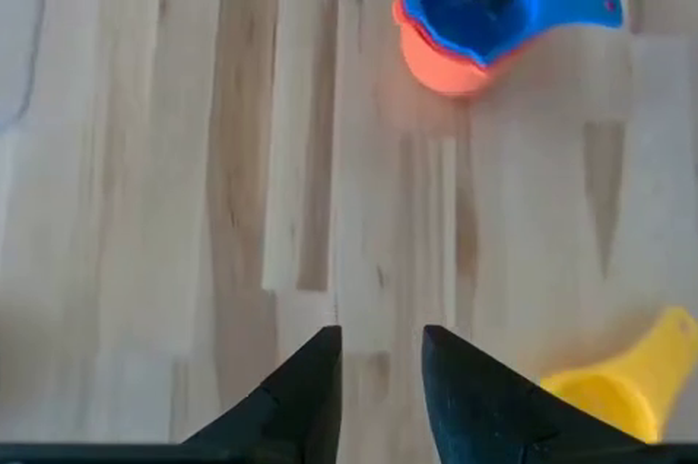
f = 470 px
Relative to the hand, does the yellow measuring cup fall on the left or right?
Right
